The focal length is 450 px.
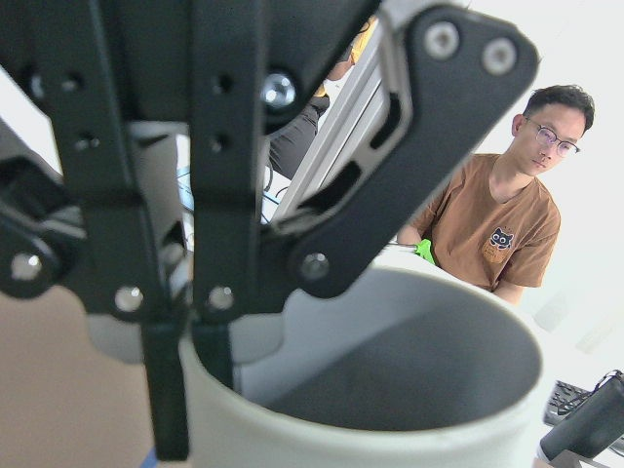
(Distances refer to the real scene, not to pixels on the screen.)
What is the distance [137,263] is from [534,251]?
1564 mm

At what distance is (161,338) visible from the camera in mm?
96

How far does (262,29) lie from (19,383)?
0.382 metres

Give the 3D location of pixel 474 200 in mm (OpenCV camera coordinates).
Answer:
(522, -104, 1461)

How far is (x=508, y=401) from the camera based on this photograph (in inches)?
4.81

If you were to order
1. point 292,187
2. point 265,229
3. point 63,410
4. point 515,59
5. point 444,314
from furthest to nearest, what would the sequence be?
point 292,187, point 63,410, point 444,314, point 265,229, point 515,59

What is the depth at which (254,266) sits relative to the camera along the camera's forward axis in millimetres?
89

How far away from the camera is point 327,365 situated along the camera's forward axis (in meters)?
0.161

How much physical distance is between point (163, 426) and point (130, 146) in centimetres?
6.5

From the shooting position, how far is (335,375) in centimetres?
16.3

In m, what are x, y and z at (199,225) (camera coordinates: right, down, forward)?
(-0.021, -0.001, 0.085)

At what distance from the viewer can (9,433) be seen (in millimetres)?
317

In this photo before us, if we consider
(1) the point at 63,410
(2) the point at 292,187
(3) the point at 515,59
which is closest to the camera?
(3) the point at 515,59

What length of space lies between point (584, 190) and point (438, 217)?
124.0cm

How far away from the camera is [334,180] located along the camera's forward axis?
9.7 centimetres

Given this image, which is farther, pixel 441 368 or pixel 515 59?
pixel 441 368

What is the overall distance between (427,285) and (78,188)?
0.349 feet

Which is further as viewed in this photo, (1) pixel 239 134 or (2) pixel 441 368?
(2) pixel 441 368

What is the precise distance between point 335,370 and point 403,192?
9.9 centimetres

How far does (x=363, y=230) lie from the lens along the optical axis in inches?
3.29

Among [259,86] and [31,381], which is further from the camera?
[31,381]

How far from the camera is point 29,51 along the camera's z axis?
0.076 m

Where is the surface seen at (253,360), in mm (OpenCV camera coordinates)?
(-13, 28, 99)
